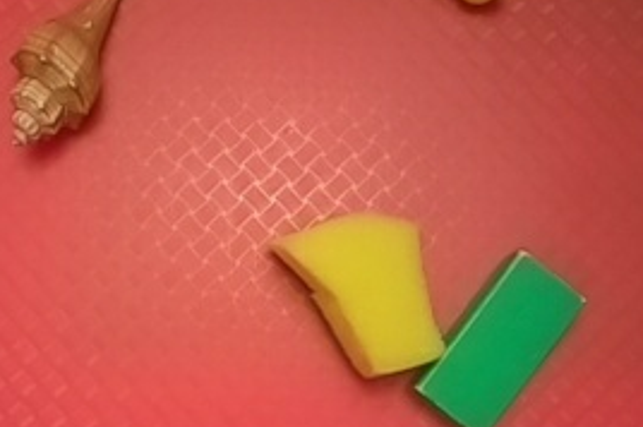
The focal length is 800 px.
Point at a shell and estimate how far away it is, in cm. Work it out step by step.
Pixel: (73, 56)
Opposite edges: (27, 38), (99, 57)
Size in pixels = sqrt((99 - 27)**2 + (57 - 38)**2) = 74 px
Real size ~ 2.6 cm
Distance from the camera = focal length * real size / size in pixels = 800 * 2.6 / 74 = 28.1 cm
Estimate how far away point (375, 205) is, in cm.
29.4
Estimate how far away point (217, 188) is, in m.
0.297
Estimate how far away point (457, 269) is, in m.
0.290
